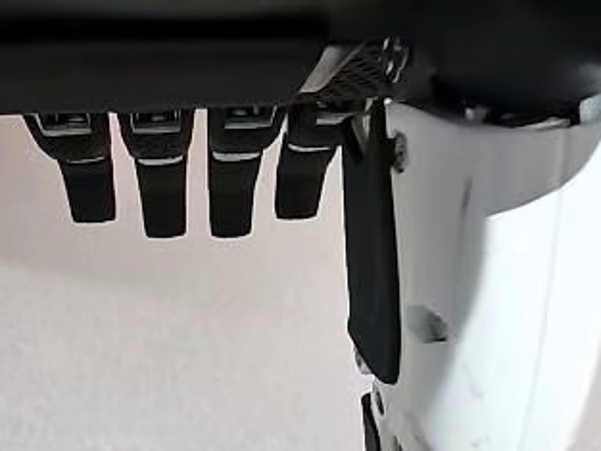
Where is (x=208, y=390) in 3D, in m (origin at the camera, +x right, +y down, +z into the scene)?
(-0.108, 0.195, 0.714)

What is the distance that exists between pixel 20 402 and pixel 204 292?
26.7 cm

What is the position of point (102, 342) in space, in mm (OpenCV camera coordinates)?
(-236, 140, 713)

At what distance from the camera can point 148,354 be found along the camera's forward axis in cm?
72.2

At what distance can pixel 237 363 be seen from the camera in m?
0.748

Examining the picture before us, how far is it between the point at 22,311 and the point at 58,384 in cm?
10.8

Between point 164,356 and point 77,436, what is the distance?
0.140m

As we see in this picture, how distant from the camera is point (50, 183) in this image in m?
0.845

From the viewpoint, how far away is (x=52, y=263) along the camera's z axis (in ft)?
2.502

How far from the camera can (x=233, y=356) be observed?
0.753 metres

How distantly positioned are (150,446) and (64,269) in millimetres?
258

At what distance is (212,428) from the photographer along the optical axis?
0.685 metres

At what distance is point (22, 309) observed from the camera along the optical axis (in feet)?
2.328

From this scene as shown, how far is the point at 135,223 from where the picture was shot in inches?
33.13

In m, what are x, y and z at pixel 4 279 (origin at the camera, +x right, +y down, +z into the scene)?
(-0.367, 0.066, 0.728)

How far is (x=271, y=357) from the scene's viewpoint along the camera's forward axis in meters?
0.768
